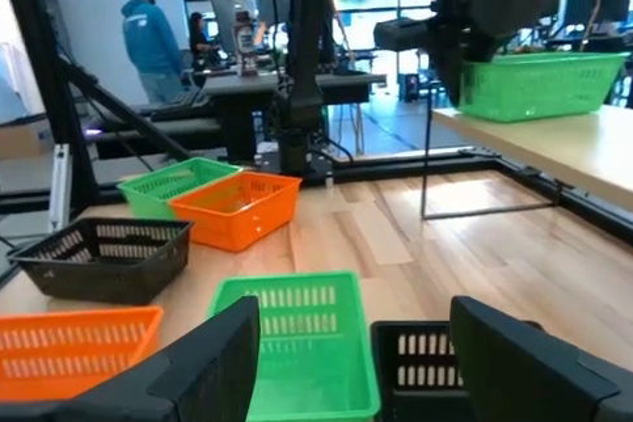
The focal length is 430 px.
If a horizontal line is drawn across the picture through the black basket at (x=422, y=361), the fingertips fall above it.
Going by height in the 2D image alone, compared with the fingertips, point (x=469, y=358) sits lower.
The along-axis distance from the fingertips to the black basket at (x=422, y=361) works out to 147 millimeters.
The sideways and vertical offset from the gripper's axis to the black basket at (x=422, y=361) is 58 millimeters to the right and 126 millimeters down.
